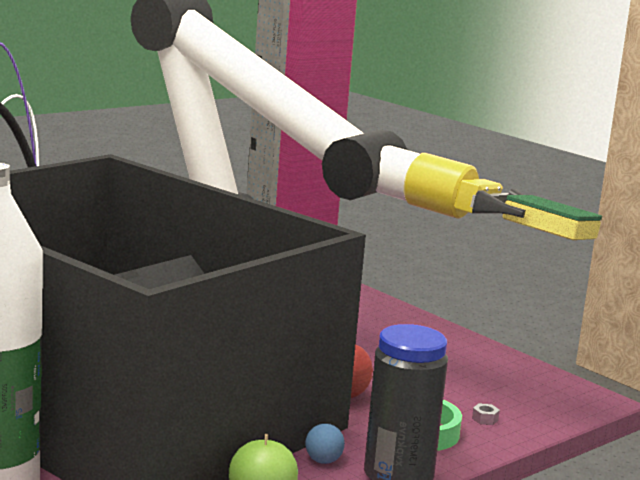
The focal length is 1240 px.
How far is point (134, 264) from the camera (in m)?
1.514
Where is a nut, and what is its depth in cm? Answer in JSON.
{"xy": [485, 414], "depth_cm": 138.0}
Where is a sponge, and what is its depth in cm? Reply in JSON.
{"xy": [555, 217], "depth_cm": 135.3}
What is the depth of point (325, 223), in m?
1.310
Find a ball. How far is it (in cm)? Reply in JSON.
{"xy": [325, 443], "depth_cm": 124.4}
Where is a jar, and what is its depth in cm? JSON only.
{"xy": [406, 403], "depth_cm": 118.9}
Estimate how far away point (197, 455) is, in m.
1.164
